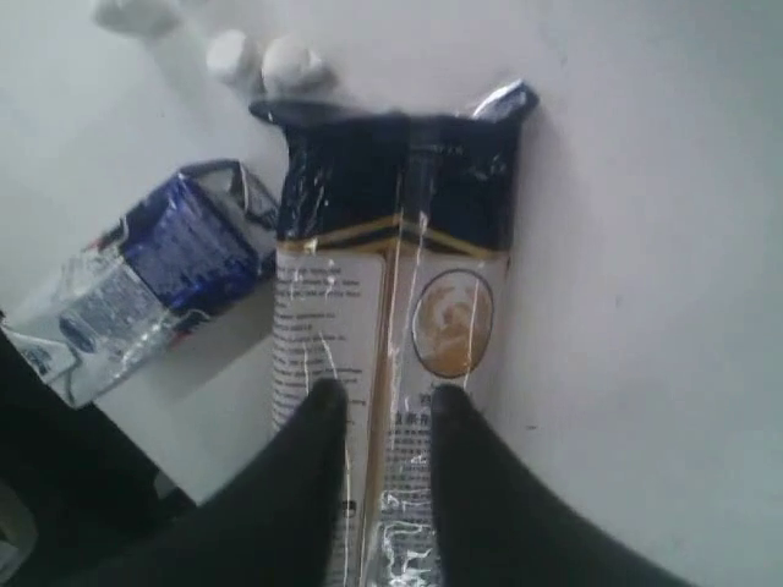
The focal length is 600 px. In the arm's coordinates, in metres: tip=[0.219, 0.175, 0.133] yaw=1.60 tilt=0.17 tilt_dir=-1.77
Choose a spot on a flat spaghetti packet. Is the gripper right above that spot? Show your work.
Flat spaghetti packet: at (393, 295)
Spot straight below the gripper: (429, 278)
Offset right in the picture ~ -0.012 m
Offset up in the picture ~ -0.007 m
Picture right, in the arm's axes = (cos(yaw), sin(yaw)) = (cos(1.60), sin(1.60)) = (-0.029, 1.000)
Picture up, in the arm's axes = (-sin(yaw), cos(yaw)) = (-1.000, -0.029)
Move = offset right * picture right + offset up * picture up = -0.012 * (-0.029, 1.000) + (-0.007) * (-1.000, -0.029) = (0.007, -0.012) m
New position = tip + move = (0.219, 0.175) + (0.007, -0.012) = (0.226, 0.163) m
Distance to move = sqrt(0.007**2 + (-0.012)**2) = 0.014 m
Lined up (within 0.02 m)? 0.014 < 0.02, so yes
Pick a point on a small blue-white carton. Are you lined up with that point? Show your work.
Small blue-white carton: at (153, 276)
Spot straight below the gripper: (429, 278)
Offset right in the picture ~ -0.089 m
Offset up in the picture ~ 0.002 m
Picture right, in the arm's axes = (cos(yaw), sin(yaw)) = (cos(1.60), sin(1.60)) = (-0.029, 1.000)
Picture up, in the arm's axes = (-sin(yaw), cos(yaw)) = (-1.000, -0.029)
Move = offset right * picture right + offset up * picture up = -0.089 * (-0.029, 1.000) + 0.002 * (-1.000, -0.029) = (0.001, -0.089) m
New position = tip + move = (0.219, 0.175) + (0.001, -0.089) = (0.220, 0.086) m
Distance to move = sqrt(0.001**2 + (-0.089)**2) = 0.089 m
Lined up (within 0.02 m)? 0.089 >= 0.02, so no
